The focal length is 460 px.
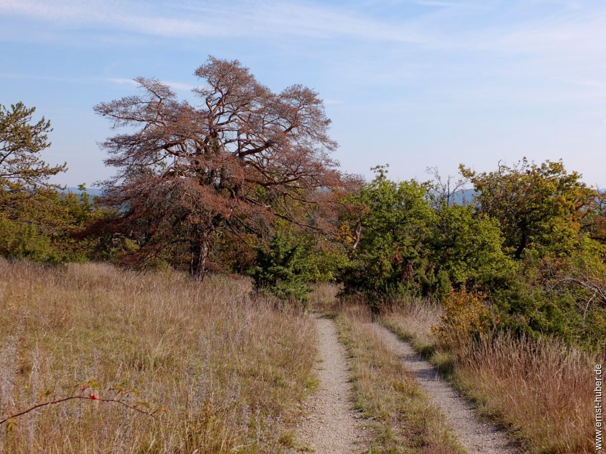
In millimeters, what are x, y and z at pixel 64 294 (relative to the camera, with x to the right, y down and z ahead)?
(-4420, 1259, 8500)

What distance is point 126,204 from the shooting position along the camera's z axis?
13852 mm

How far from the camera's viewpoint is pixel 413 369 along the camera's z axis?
827 cm

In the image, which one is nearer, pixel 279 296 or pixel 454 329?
pixel 454 329

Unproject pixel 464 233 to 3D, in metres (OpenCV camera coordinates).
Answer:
(6.35, 0.26, 18.06)

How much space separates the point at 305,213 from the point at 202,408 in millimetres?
13549

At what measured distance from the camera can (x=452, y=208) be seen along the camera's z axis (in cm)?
1881

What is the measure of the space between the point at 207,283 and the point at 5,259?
6669 mm

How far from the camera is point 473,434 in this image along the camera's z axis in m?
5.43

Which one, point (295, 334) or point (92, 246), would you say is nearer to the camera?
point (295, 334)

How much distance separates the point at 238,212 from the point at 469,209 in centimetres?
1171

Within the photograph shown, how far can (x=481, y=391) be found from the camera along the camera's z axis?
6.53m

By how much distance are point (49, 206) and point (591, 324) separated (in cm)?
2362

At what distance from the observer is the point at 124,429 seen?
3322 millimetres

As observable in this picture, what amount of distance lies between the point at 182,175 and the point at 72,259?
7920 millimetres

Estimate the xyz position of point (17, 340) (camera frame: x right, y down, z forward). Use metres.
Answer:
(-2.79, 1.11, 4.48)

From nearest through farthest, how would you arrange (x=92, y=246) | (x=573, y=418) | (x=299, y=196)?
(x=573, y=418) → (x=299, y=196) → (x=92, y=246)

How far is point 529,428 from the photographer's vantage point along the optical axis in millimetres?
5180

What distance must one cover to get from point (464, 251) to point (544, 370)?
480 inches

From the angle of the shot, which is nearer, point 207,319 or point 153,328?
point 153,328

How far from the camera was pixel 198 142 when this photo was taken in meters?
15.5

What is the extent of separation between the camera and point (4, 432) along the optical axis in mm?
2984

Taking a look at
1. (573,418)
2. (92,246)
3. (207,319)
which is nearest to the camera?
(573,418)
